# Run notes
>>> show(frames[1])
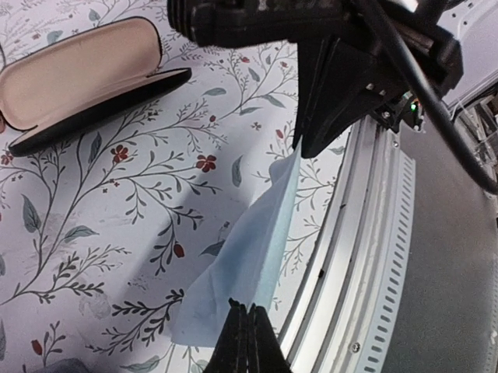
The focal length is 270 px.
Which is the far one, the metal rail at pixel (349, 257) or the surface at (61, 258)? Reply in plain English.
It's the metal rail at pixel (349, 257).
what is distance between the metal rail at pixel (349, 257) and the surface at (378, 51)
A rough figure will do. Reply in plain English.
About 197 millimetres.
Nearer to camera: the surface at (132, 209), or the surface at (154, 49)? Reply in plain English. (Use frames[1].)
Looks like the surface at (132, 209).
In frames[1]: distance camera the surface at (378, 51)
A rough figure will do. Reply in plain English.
The surface at (378, 51) sits about 98 millimetres away.
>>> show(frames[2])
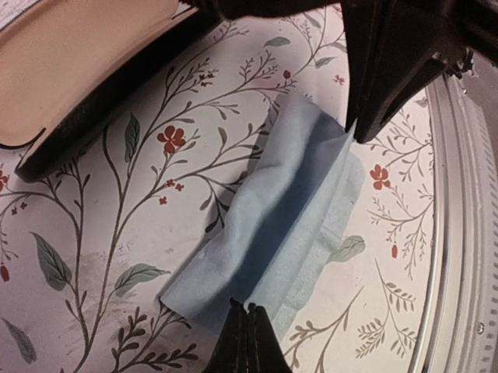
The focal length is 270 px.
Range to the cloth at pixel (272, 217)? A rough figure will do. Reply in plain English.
Maybe 126 millimetres.
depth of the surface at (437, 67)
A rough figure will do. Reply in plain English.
The surface at (437, 67) sits about 101 millimetres away.
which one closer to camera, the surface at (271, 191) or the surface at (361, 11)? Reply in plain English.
The surface at (361, 11) sits closer.
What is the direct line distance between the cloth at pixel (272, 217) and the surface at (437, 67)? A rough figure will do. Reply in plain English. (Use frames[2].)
Looks like 115 millimetres.
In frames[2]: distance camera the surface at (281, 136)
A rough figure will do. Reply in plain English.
It's roughly 143 millimetres from the lens.
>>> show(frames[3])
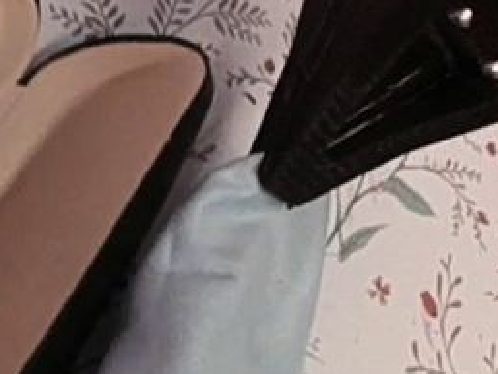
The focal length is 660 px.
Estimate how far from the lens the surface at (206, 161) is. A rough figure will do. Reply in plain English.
I'd estimate 217 millimetres.
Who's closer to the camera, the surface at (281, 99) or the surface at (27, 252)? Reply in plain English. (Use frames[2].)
Closer: the surface at (27, 252)
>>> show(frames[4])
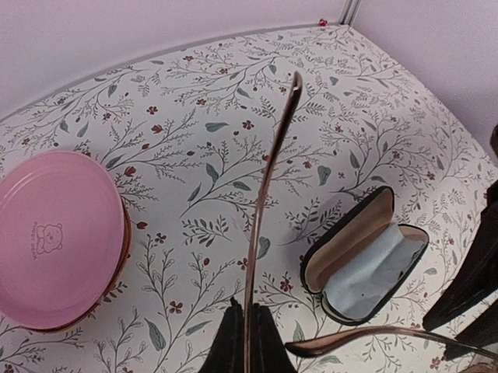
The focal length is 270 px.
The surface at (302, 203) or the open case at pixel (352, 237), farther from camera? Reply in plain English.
The surface at (302, 203) is more distant.
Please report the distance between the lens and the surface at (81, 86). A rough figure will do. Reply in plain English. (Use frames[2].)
The depth is 131 millimetres.
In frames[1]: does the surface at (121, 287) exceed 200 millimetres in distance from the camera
No
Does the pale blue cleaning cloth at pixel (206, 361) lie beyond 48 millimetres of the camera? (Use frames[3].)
Yes
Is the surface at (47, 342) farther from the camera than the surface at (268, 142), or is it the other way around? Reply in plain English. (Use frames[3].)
The surface at (268, 142) is further away.
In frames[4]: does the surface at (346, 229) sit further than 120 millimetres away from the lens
Yes
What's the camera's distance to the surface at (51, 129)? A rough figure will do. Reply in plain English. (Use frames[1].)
Depth: 134 millimetres.
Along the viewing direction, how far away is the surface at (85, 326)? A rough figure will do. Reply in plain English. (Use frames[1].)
Maybe 140 millimetres.
